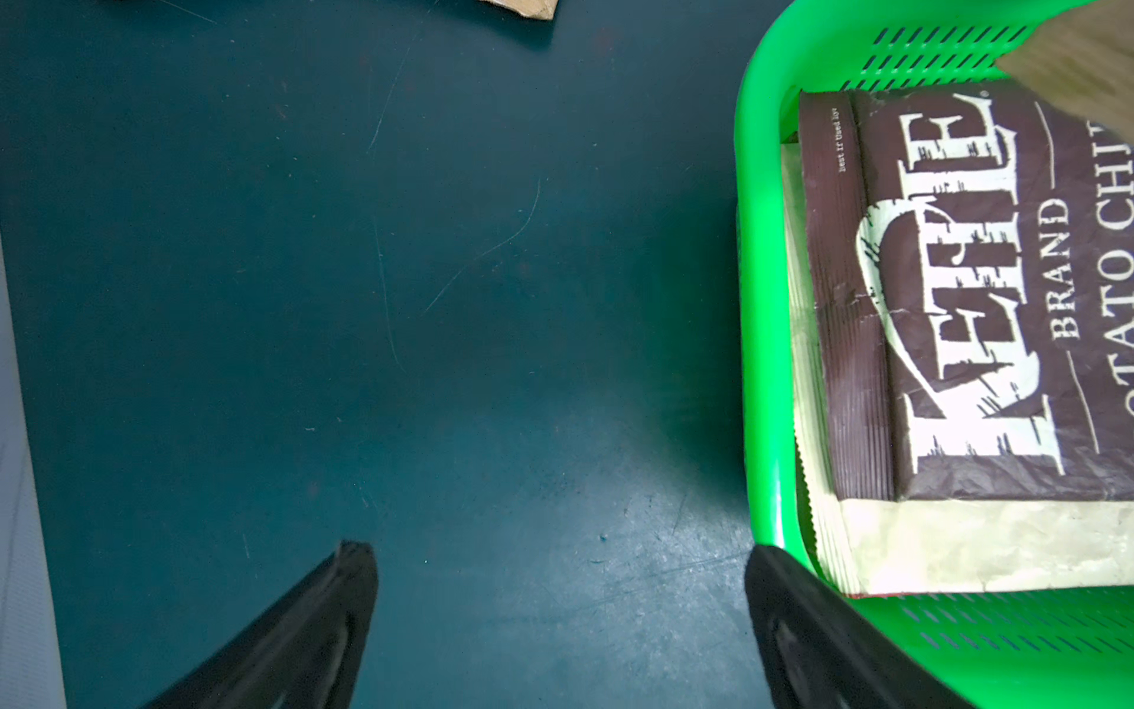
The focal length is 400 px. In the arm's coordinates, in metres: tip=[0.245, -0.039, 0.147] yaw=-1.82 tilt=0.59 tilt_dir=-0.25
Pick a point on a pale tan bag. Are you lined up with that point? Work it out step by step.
Pale tan bag: pixel (921, 551)
Where the gripper would land: (562, 467)
Error right in the image ≈ 0.143 m
Error up in the image ≈ -0.020 m
Image right, in the arm's axes = (cos(yaw), sin(yaw)) = (cos(-1.82), sin(-1.82)) = (-0.247, -0.969)
Image up, in the arm's axes = (-sin(yaw), cos(yaw)) = (0.969, -0.247)
Move = error right × image right + error up × image up = 0.143 × (-0.247, -0.969) + (-0.020) × (0.969, -0.247) = (-0.055, -0.134) m
New position = tip + move = (0.245, -0.039) + (-0.055, -0.134) = (0.190, -0.173) m
Length of the move = √((-0.055)² + (-0.134)²) = 0.145 m
Lined up (within 0.02 m)? 0.145 ≥ 0.02, so no
